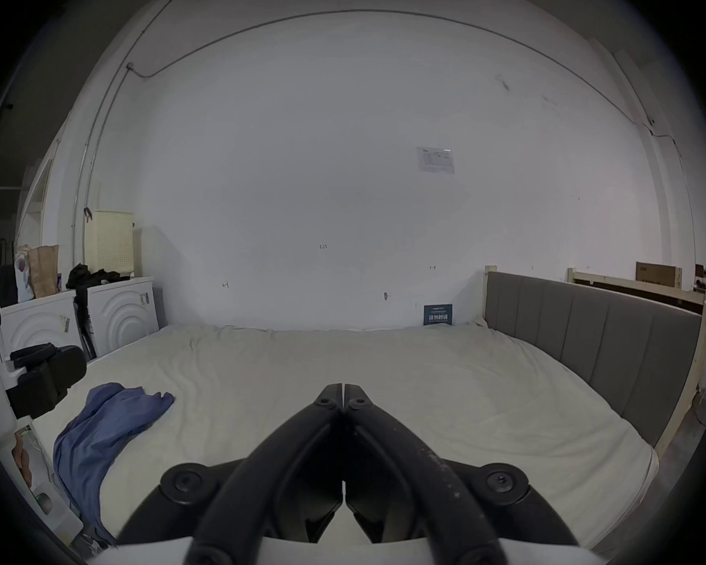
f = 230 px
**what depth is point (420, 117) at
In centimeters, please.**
112.8 centimeters.

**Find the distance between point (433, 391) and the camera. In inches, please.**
22.8 inches.

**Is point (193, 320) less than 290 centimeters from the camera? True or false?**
True.

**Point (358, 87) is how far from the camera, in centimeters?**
111.1 centimeters.

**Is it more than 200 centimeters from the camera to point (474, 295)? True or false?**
False.

